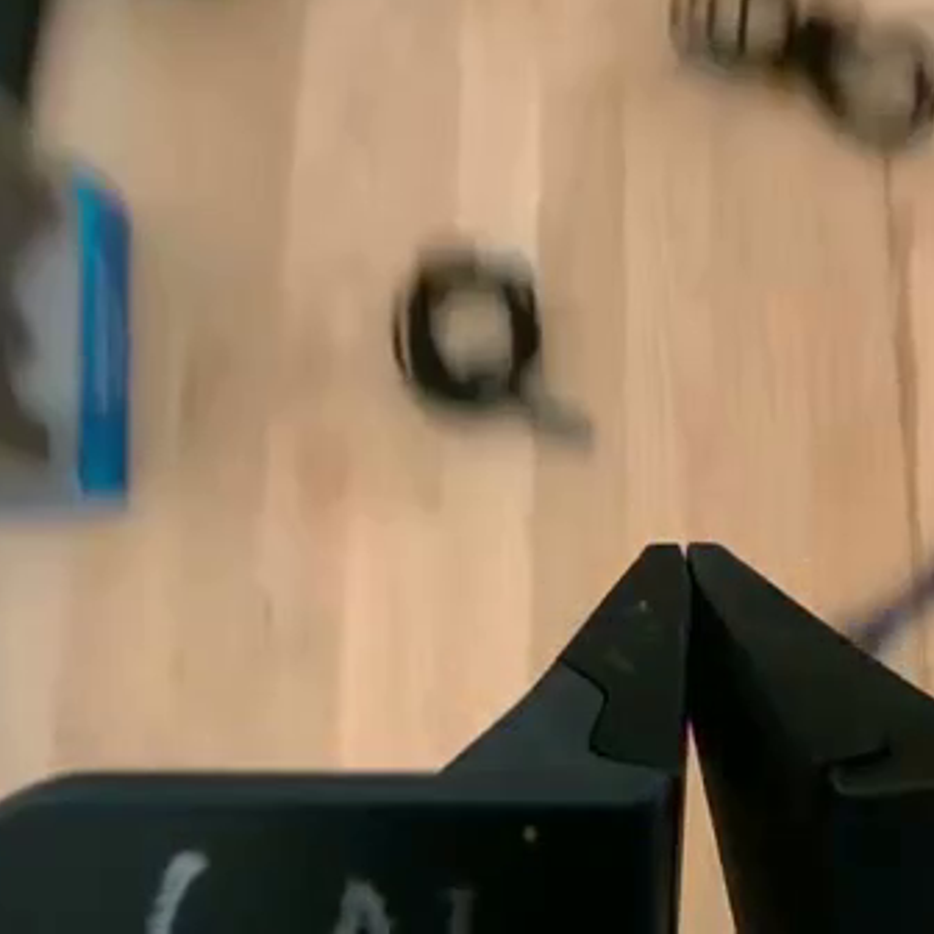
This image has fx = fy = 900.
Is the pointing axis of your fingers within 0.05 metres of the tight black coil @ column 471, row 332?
No
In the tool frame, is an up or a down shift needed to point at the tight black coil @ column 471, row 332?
Go down.
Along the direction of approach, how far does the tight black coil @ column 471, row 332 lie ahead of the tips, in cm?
Something like 36.9 centimetres.
